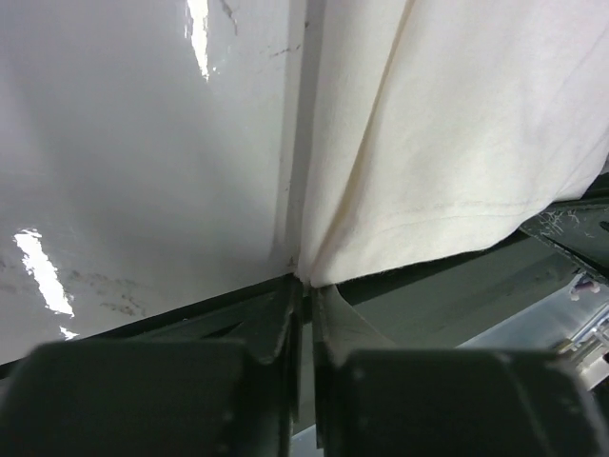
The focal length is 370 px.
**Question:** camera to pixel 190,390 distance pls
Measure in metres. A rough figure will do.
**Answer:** 0.03 m

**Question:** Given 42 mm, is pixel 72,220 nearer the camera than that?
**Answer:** no

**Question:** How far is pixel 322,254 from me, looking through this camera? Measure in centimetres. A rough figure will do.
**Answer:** 12 cm

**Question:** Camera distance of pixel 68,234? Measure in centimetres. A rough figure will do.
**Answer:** 8 cm

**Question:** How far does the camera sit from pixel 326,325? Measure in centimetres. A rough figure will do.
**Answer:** 9 cm

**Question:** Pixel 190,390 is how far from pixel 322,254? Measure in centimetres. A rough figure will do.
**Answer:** 9 cm

